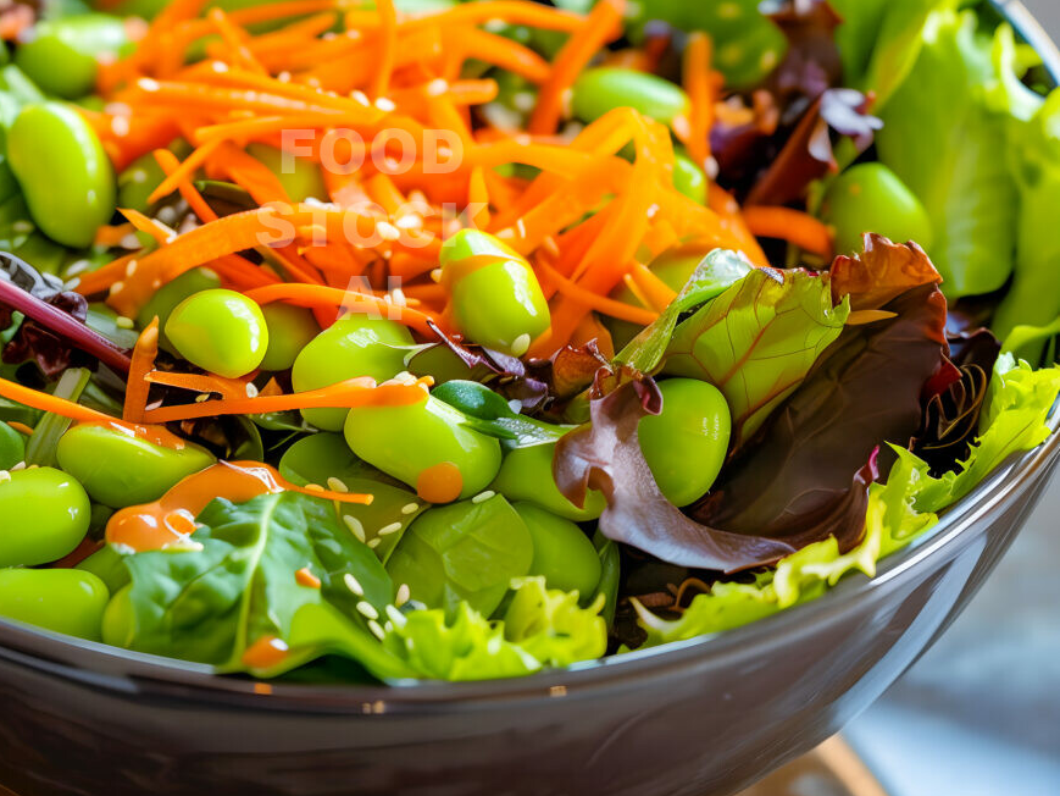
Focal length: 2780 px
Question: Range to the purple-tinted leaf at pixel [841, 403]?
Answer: approximately 14.4 in

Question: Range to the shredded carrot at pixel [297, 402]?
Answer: approximately 14.1 in

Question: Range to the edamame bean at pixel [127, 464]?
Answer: approximately 14.1 in

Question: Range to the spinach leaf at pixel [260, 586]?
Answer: approximately 13.2 in

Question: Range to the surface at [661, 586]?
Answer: approximately 13.9 in

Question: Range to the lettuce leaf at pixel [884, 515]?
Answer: approximately 13.6 in

